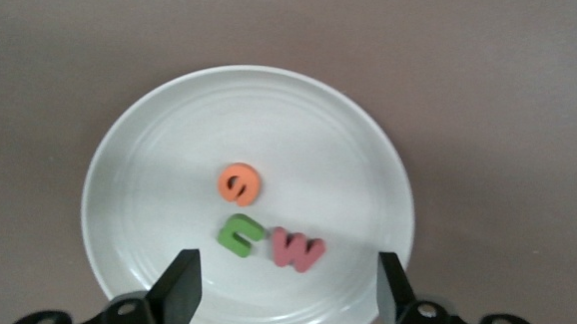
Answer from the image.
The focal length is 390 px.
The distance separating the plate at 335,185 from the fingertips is 9.0 centimeters.
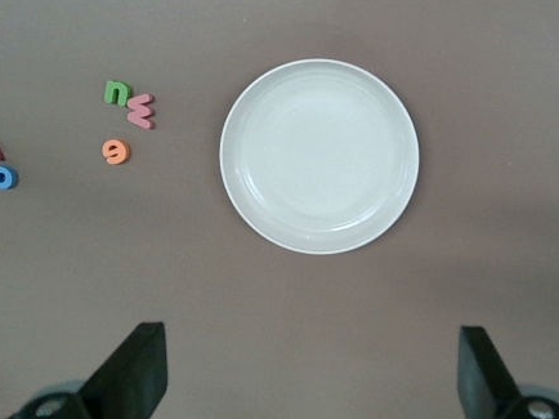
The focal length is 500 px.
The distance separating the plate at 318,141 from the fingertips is 35.9 centimeters.
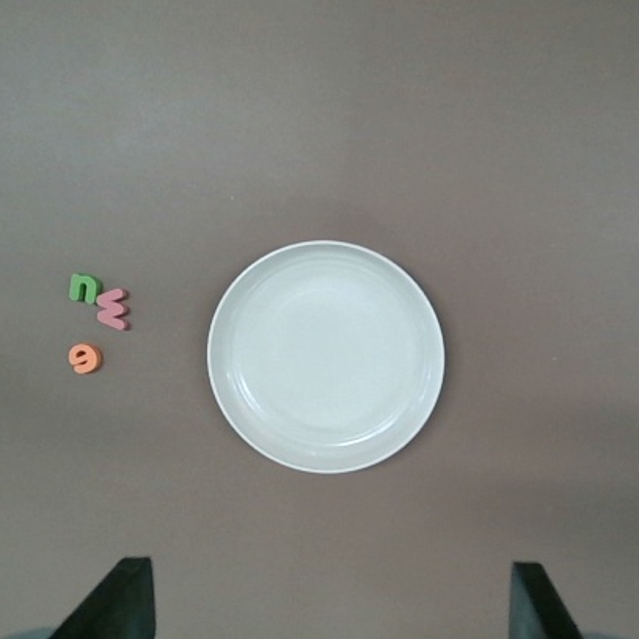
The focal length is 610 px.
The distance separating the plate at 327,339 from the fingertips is 37.1 centimeters.
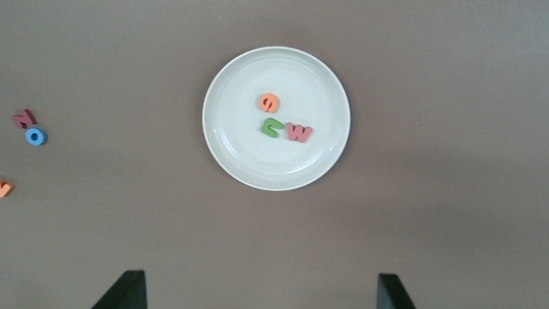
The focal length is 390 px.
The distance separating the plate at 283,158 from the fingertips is 40.1 centimeters.
